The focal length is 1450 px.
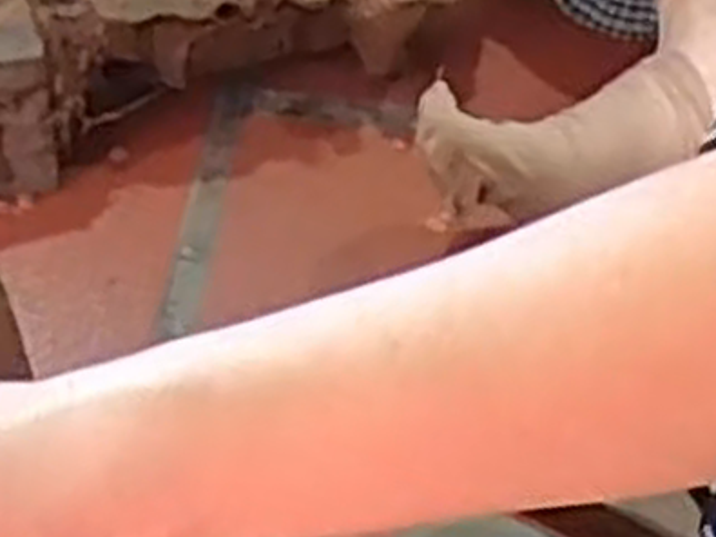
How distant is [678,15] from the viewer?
2.452ft

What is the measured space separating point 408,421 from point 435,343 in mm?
17

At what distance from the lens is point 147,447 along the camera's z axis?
0.29m

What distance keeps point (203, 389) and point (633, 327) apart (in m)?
0.09

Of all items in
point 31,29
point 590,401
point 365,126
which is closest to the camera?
point 590,401

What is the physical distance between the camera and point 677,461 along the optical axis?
1.035ft

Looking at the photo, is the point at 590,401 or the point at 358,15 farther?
the point at 358,15

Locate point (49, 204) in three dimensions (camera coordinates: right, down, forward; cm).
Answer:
(-16.5, -3.4, 77.1)

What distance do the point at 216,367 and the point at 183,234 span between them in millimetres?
487

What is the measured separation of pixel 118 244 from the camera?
763 millimetres

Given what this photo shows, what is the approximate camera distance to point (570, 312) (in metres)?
0.30

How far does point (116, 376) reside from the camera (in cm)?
29.4

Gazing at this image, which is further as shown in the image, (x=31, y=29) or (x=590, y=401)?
(x=31, y=29)

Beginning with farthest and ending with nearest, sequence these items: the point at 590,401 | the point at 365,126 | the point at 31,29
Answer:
the point at 365,126 → the point at 31,29 → the point at 590,401

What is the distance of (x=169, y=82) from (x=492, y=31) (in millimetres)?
204

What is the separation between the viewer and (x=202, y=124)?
81.6 cm

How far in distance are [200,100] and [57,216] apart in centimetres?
11.0

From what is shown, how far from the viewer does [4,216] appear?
2.509 feet

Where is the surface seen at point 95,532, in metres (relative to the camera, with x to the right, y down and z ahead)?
(-0.053, 0.053, 0.288)

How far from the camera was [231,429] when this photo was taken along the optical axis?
29.1 centimetres

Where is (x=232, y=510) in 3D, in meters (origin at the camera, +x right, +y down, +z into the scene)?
(-0.026, 0.050, 0.300)

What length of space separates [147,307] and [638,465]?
0.46 meters

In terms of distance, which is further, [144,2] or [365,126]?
[365,126]
